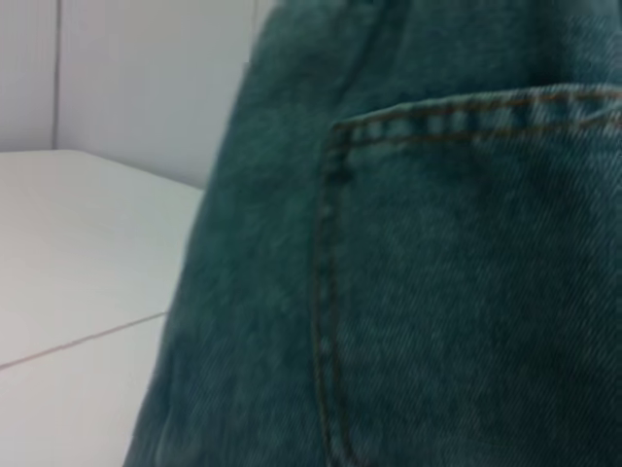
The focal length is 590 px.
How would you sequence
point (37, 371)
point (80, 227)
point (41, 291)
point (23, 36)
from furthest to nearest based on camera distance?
point (23, 36), point (80, 227), point (41, 291), point (37, 371)

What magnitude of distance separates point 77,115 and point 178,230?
0.432 m

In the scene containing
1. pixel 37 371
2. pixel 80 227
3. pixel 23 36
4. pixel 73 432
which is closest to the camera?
pixel 73 432

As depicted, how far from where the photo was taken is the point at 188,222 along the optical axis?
2.280 ft

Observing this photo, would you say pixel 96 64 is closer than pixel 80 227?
No

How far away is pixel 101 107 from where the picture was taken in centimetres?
94.1

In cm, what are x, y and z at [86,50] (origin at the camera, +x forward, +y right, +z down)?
(92.3, -33.6, -28.8)

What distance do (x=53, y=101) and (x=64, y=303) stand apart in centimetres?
64.6

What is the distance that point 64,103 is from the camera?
980 millimetres

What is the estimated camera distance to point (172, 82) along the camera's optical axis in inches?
33.63

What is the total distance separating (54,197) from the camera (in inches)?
28.58

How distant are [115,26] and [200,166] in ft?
0.805

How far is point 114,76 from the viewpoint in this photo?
35.82 inches

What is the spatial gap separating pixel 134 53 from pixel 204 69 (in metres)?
0.133

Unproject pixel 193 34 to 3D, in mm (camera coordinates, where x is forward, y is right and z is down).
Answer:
(813, -151, -276)

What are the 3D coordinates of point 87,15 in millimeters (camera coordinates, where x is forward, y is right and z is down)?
(903, -327, -335)

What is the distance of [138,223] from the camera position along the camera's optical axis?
2.185ft

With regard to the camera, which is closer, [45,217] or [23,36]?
[45,217]

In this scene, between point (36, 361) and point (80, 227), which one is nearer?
point (36, 361)

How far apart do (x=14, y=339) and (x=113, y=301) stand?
86mm

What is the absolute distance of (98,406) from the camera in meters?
0.335

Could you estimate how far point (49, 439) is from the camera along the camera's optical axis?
30.4cm

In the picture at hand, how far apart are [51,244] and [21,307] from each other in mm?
143
